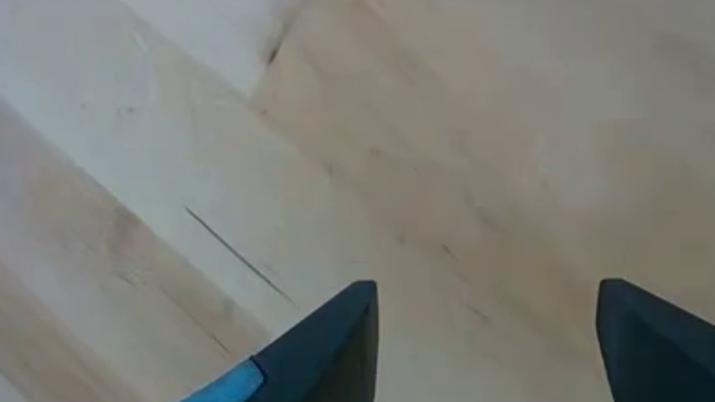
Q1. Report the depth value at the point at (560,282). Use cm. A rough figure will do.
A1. Roughly 12 cm.

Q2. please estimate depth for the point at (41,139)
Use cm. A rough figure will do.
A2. It's roughly 19 cm from the lens.

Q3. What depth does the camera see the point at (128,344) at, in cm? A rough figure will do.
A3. Depth: 18 cm.

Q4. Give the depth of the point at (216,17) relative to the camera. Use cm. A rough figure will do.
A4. I'd say 16 cm.

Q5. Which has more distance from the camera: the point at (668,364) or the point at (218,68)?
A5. Looks like the point at (218,68).

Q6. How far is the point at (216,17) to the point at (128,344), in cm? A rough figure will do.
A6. Somewhere around 10 cm.

